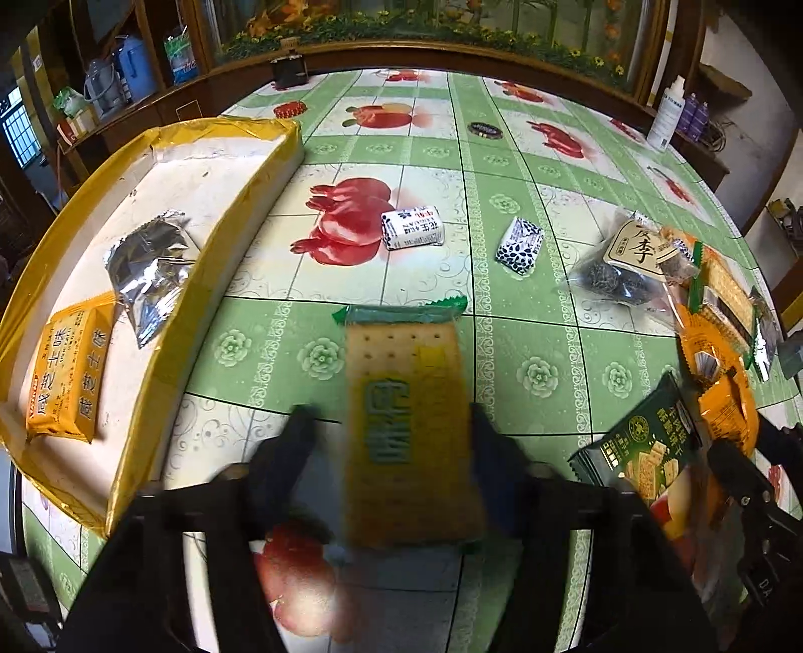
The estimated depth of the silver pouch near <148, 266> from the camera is 13.3 cm.
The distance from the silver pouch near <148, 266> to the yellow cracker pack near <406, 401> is 15.5 cm.
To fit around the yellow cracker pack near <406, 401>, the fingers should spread 4.6 cm.
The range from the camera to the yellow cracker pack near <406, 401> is 11.5 cm.
